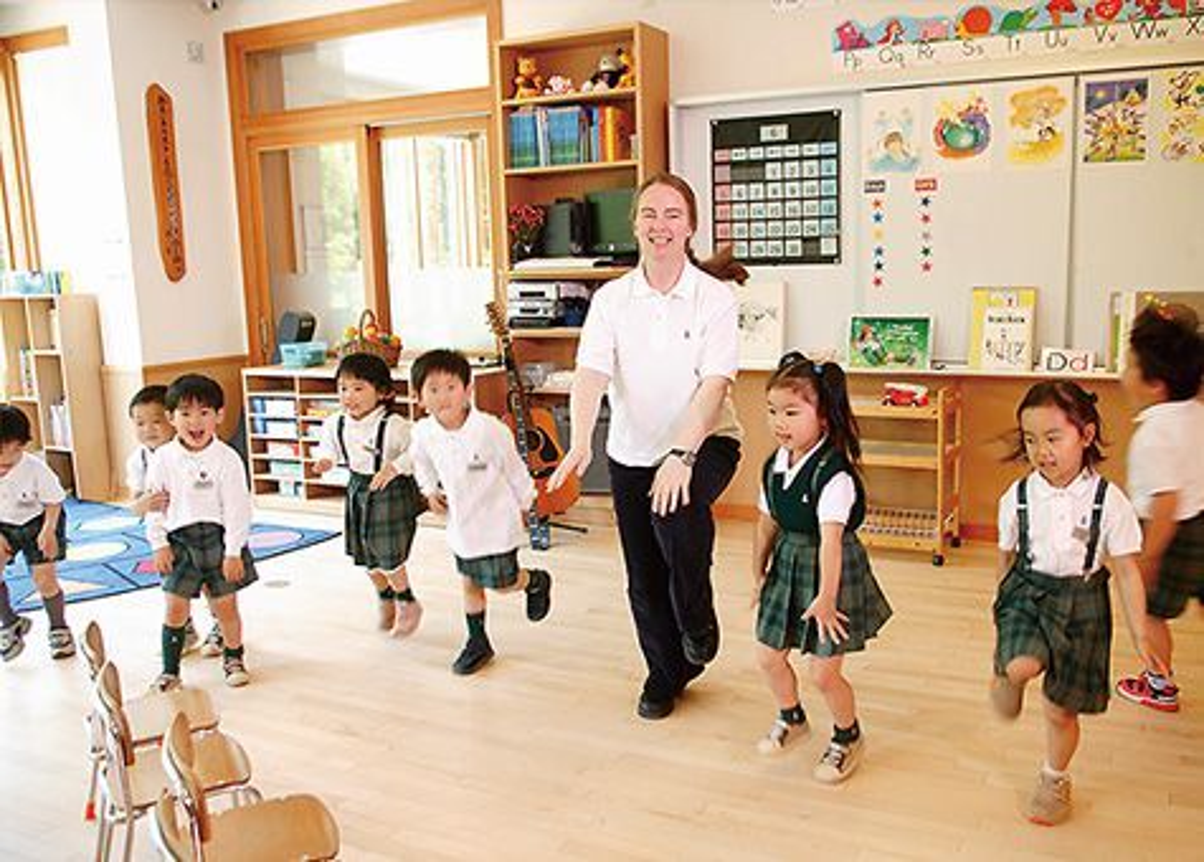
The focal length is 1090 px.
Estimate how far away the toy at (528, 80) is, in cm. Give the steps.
Endpoints: (528, 56), (528, 97)
True size ≈ 20.7 cm
Size in the image = 97 - 56 = 41 px
Distance = focal length × true size / size in the image = 1090 × 20.7 / 41 = 550.3 cm
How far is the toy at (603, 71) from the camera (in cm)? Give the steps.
Endpoints: (618, 52), (592, 92)
True size ≈ 22.8 cm
Size in the image = √((618 - 592)² + (92 - 52)²) = 48 px
Distance = focal length × true size / size in the image = 1090 × 22.8 / 48 = 517.8 cm
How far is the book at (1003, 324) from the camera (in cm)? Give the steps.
Endpoints: (1002, 286), (1002, 371)
True size ≈ 36.8 cm
Size in the image = 371 - 286 = 85 px
Distance = focal length × true size / size in the image = 1090 × 36.8 / 85 = 471.9 cm
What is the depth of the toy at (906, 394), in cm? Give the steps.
Endpoints: (883, 394), (929, 394)
True size ≈ 20.1 cm
Size in the image = 929 - 883 = 46 px
Distance = focal length × true size / size in the image = 1090 × 20.1 / 46 = 476.3 cm
